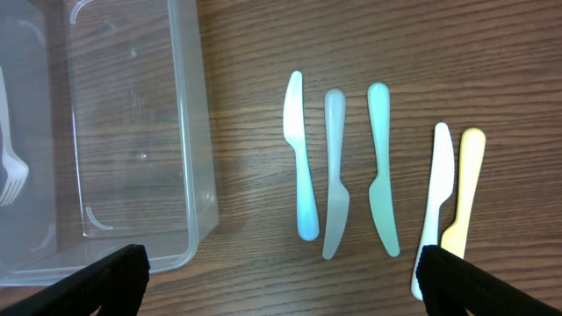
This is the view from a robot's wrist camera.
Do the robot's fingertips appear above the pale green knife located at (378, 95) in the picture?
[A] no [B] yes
[A] no
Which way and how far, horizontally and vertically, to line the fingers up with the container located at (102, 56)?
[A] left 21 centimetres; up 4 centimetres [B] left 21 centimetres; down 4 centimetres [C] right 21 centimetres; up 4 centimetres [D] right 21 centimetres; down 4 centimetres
[A] left 21 centimetres; up 4 centimetres
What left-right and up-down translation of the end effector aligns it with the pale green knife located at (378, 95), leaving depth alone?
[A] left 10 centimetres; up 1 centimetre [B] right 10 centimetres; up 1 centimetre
[B] right 10 centimetres; up 1 centimetre
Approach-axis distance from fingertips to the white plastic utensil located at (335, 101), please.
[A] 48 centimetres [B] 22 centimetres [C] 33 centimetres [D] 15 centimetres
[B] 22 centimetres
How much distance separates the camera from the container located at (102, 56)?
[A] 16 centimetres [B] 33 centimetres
[B] 33 centimetres
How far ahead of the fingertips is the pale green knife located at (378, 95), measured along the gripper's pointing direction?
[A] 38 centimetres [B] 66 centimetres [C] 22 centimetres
[C] 22 centimetres
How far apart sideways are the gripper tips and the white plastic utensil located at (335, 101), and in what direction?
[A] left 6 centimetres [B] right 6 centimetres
[B] right 6 centimetres
